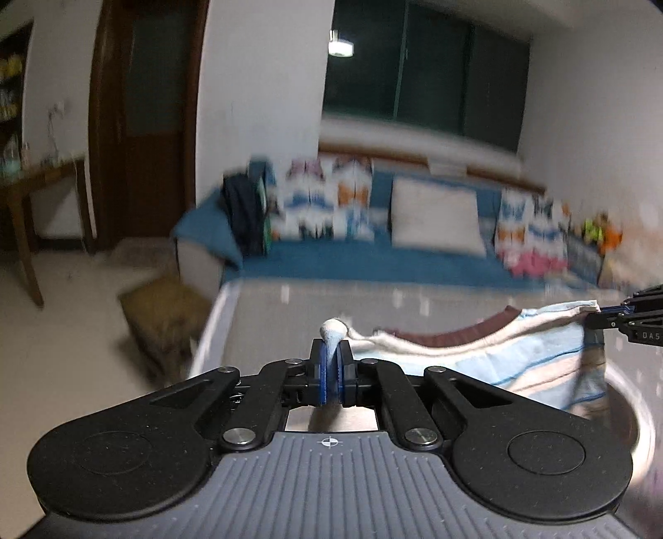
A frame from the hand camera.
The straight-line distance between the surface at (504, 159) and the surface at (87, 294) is 3.59 meters.
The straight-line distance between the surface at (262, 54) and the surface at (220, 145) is 0.65 meters.
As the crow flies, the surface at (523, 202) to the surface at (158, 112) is 2.71 meters.
